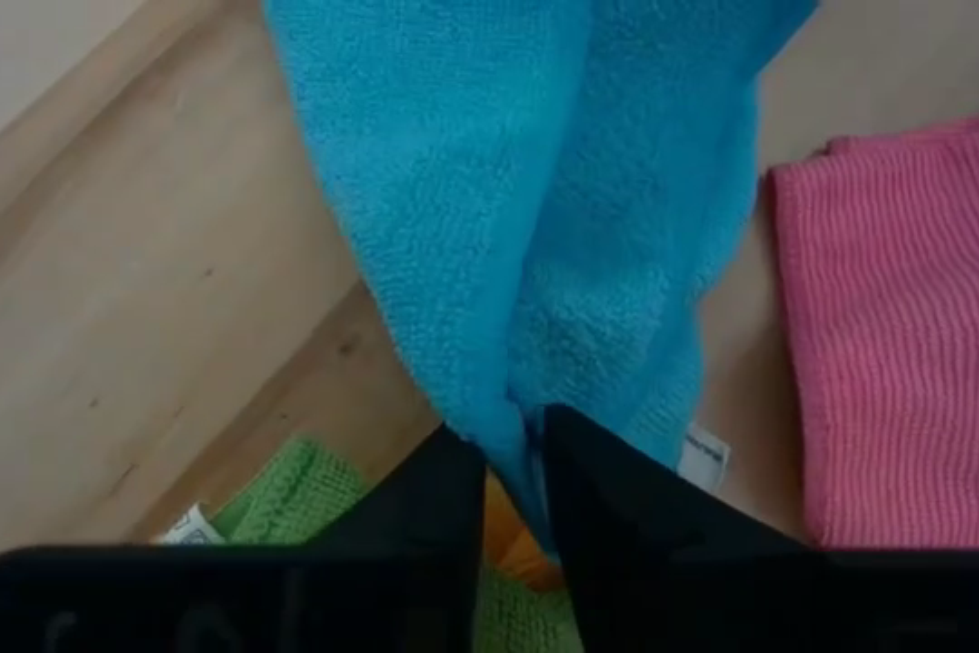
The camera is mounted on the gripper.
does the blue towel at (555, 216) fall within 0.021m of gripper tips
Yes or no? No
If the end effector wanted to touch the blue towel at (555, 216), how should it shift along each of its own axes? Right 0.008m, then up 0.035m, then forward 0.031m
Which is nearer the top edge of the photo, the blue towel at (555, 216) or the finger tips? The blue towel at (555, 216)
